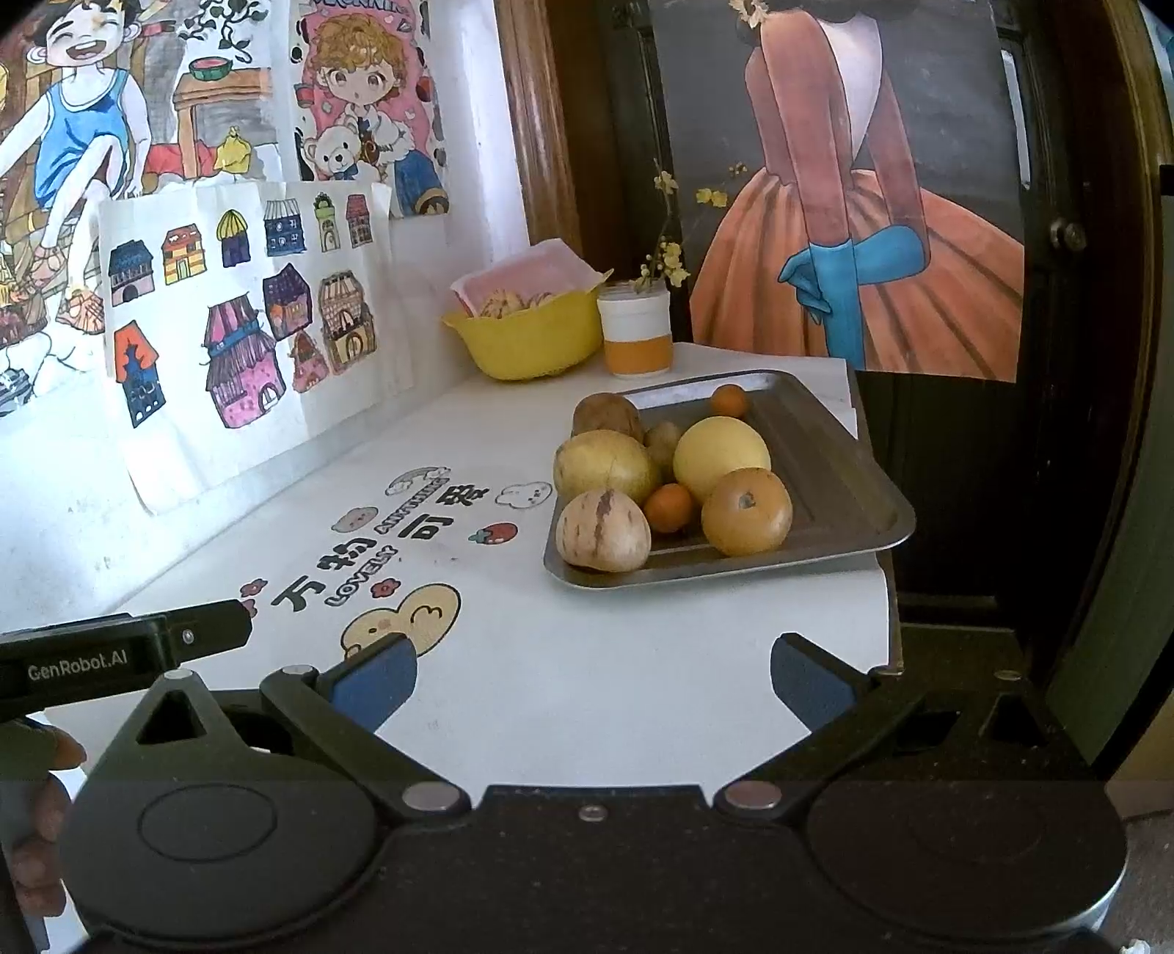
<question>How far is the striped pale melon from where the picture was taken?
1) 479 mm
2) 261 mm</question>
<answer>2</answer>
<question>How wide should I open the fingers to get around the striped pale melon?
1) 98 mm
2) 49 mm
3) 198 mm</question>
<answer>2</answer>
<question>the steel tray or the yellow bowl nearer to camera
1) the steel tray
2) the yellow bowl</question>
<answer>1</answer>
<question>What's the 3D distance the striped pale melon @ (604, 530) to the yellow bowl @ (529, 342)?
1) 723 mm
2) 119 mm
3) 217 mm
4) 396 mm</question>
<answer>4</answer>
